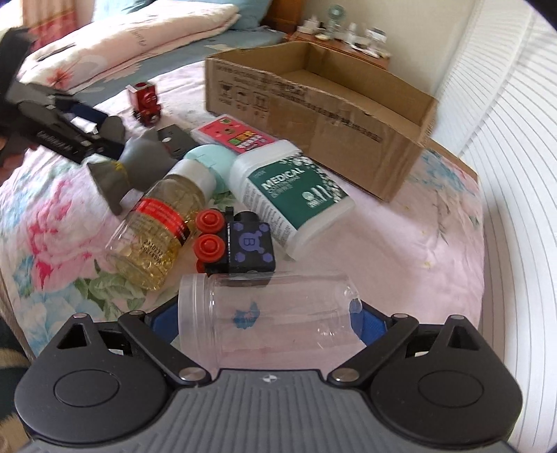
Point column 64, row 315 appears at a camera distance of 14cm.
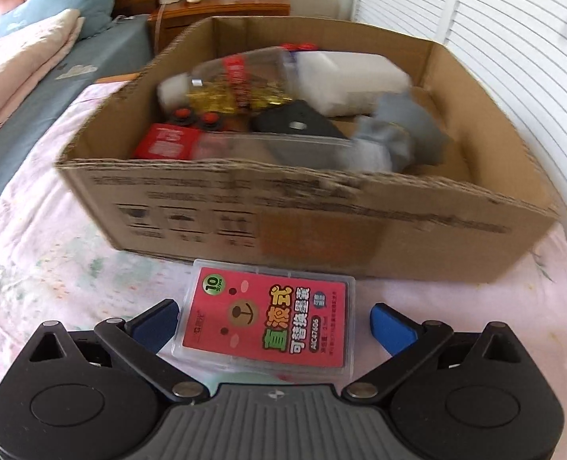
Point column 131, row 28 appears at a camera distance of 70cm.
